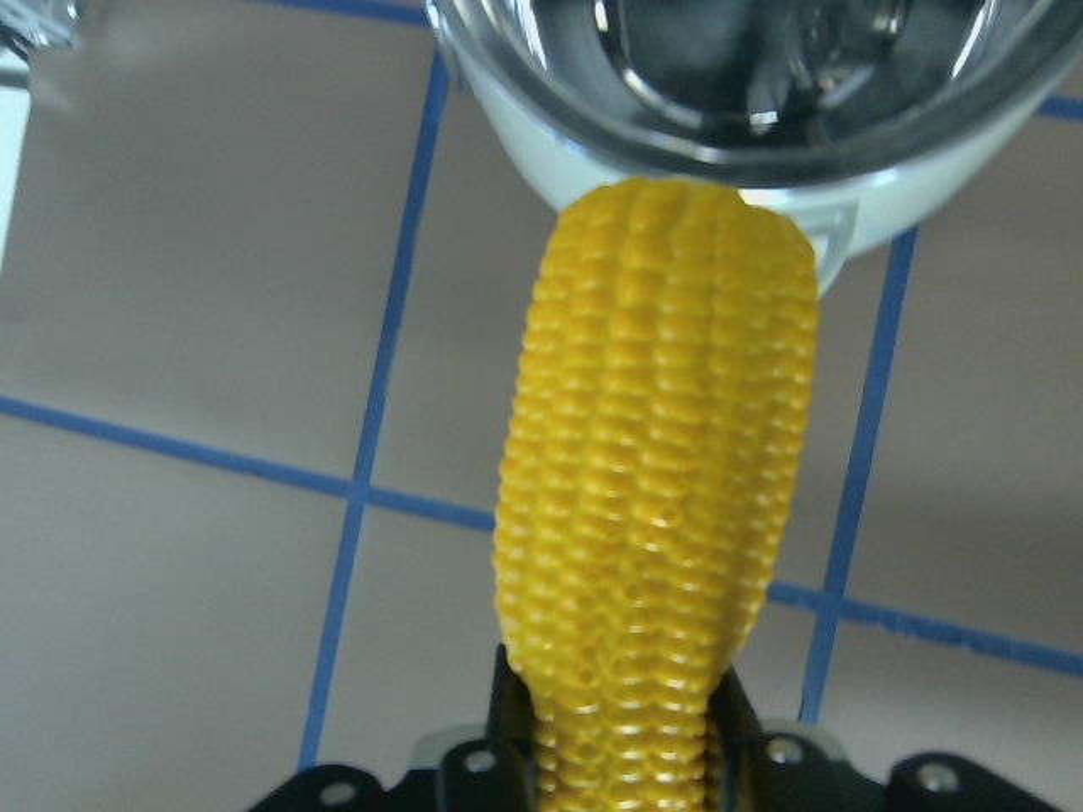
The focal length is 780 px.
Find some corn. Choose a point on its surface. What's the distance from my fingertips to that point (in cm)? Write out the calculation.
Where the fingertips would meet: pixel (606, 689), depth ≈ 16.0 cm
Corn: pixel (648, 469), depth ≈ 12.8 cm
Forward = object depth - fingertip depth = 12.8 - 16.0 = -3.2 cm
Right of the fingertips ≈ 0.4 cm
Down from the fingertips ≈ -4.8 cm
Total distance = √(forward² + right² + down²) = √((-3.2)² + 0.4² + (-4.8)²) = 5.8 cm
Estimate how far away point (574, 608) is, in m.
0.129
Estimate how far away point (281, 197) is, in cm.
40.2
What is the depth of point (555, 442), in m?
0.134
